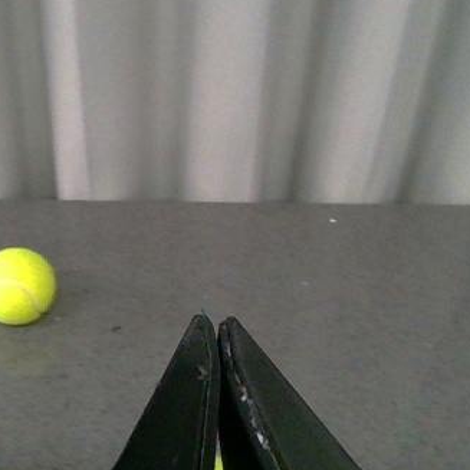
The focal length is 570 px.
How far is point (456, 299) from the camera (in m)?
0.555
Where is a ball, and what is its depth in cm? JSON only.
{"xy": [16, 282], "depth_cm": 48.3}
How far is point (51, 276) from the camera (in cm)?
51.3
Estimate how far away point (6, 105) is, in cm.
66.7
